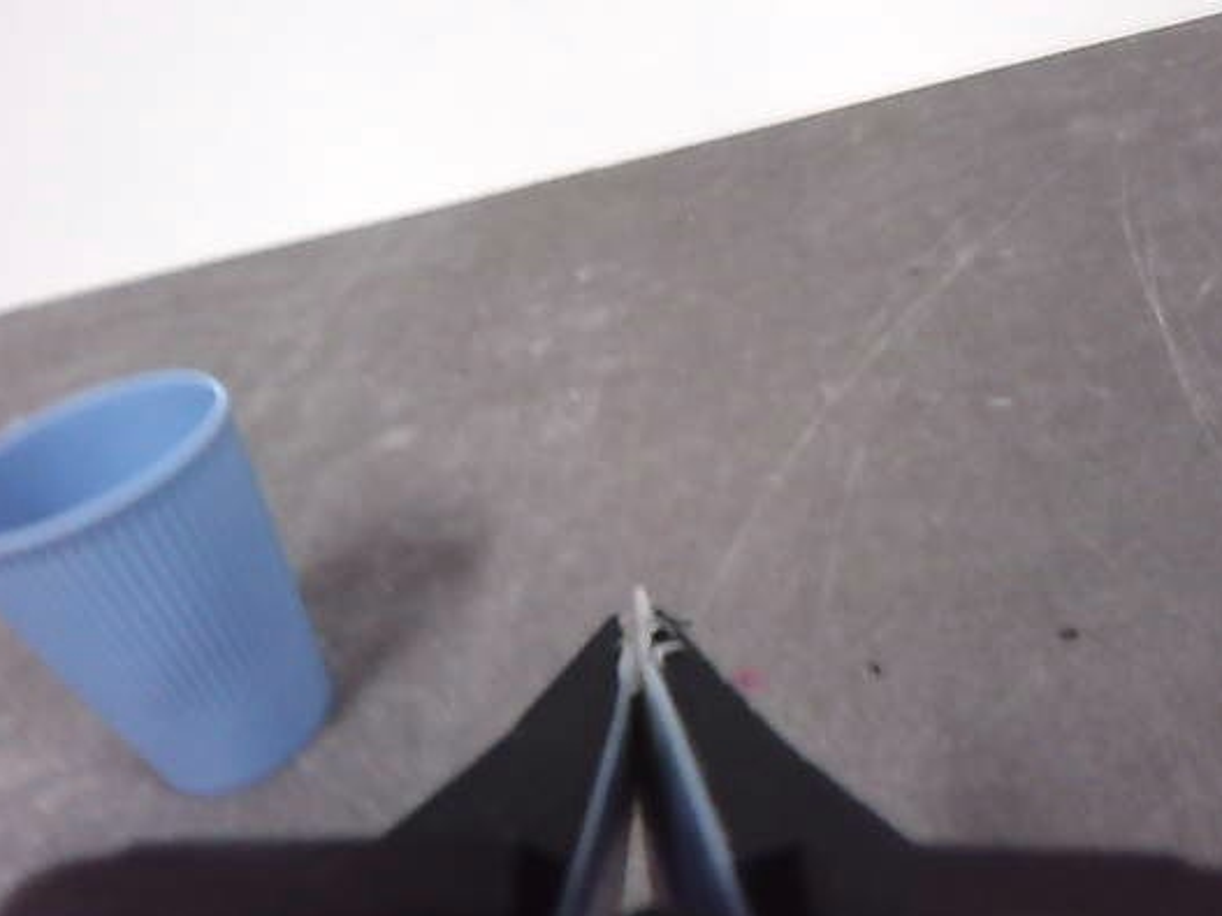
range to the cup = 270 mm
length of the cup = 124 mm
